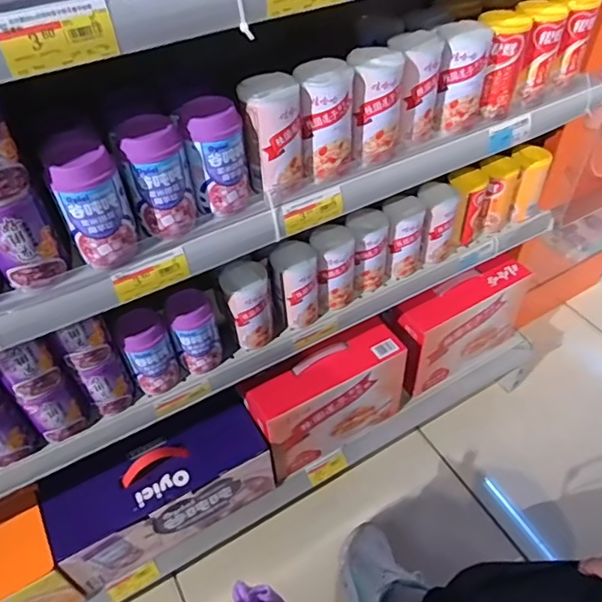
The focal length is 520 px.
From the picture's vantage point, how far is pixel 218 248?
23.15 inches

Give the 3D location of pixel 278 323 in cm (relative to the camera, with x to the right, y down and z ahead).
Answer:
(-3.3, 3.3, 78.0)

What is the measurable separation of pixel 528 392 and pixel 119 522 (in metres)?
0.940

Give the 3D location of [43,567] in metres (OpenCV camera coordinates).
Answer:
(-0.359, 0.372, 0.732)

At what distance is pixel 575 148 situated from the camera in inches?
40.10

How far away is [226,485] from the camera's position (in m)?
0.834

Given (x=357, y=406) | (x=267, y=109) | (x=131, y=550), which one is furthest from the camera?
(x=357, y=406)

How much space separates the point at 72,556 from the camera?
743 millimetres

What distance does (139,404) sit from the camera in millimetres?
710

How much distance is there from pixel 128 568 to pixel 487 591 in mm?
548

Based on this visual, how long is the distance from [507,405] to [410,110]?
0.826 meters

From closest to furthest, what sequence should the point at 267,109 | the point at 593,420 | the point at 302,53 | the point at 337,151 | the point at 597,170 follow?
1. the point at 267,109
2. the point at 337,151
3. the point at 302,53
4. the point at 597,170
5. the point at 593,420

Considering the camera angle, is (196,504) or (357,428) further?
(357,428)

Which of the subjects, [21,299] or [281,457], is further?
[281,457]

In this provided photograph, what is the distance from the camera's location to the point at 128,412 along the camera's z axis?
0.708 m

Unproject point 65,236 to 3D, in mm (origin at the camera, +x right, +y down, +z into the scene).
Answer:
(-235, -65, 523)

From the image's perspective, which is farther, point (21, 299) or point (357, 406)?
point (357, 406)

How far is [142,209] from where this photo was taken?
0.539 meters

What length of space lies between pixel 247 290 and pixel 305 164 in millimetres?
182

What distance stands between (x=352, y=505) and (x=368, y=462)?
10.3 centimetres

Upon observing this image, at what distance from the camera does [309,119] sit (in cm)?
57.3

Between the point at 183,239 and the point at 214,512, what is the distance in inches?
20.27

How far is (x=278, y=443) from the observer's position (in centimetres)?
84.7
